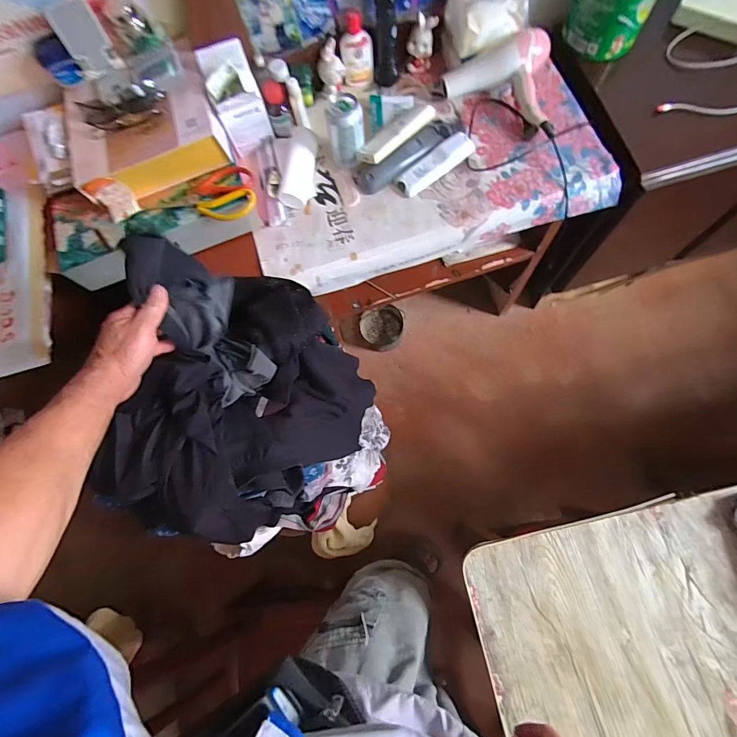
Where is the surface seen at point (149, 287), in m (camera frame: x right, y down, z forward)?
(-0.251, -0.093, 0.465)

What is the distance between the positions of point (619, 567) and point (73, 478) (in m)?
0.719

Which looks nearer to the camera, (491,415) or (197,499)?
(197,499)

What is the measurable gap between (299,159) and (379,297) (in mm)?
358

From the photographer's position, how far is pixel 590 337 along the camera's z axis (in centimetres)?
141.6

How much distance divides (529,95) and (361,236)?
410 millimetres

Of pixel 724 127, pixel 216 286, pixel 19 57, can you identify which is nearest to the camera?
pixel 216 286

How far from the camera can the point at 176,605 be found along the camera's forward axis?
4.125ft

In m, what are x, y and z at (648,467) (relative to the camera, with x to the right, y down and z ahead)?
(0.838, 0.297, 1.212)

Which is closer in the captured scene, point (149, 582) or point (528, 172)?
point (528, 172)

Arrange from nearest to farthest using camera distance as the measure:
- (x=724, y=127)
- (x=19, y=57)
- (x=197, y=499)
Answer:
1. (x=197, y=499)
2. (x=19, y=57)
3. (x=724, y=127)

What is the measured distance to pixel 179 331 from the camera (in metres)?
0.517

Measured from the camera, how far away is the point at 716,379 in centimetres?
123.1

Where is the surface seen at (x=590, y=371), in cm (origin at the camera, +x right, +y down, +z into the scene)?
(79.1, 0.9, 144.6)

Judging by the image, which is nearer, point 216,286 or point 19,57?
point 216,286

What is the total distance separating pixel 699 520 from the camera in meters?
0.626

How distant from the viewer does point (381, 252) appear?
742 millimetres

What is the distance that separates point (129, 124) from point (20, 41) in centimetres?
21.3

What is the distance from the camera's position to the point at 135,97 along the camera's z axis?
718 millimetres

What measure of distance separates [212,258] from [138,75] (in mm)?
340

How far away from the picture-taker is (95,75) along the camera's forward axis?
0.695 meters

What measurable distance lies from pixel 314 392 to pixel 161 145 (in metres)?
0.484

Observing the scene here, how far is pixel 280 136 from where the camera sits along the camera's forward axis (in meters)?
0.815
